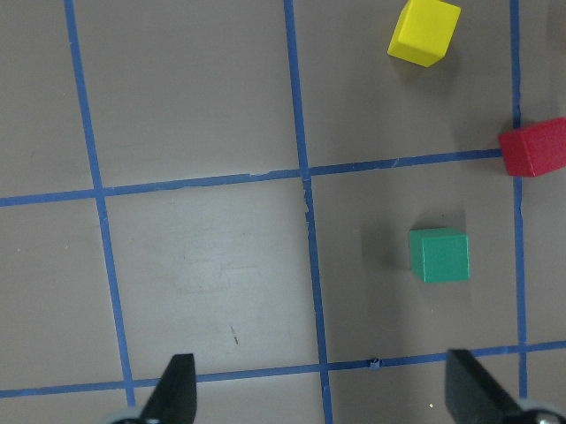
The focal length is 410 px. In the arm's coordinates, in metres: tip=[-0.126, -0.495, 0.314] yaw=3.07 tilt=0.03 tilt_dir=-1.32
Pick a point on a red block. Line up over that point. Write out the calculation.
Red block: pixel (533, 149)
Where the gripper would land: (300, 239)
Gap right in the picture: about 0.236 m
Gap up in the picture: about 0.095 m
Picture right, in the arm's axes = (cos(yaw), sin(yaw)) = (cos(3.07), sin(3.07)) = (-0.997, 0.072)
Picture up, in the arm's axes = (-sin(yaw), cos(yaw)) = (-0.072, -0.997)
Move = gap right * picture right + gap up * picture up = 0.236 * (-0.997, 0.072) + 0.095 * (-0.072, -0.997) = (-0.242, -0.078) m
New position = tip + move = (-0.126, -0.495) + (-0.242, -0.078) = (-0.368, -0.573) m
Length of the move = sqrt((-0.242)^2 + (-0.078)^2) = 0.254 m
Lined up before moving (within 0.02 m)? 0.254 >= 0.02, so no
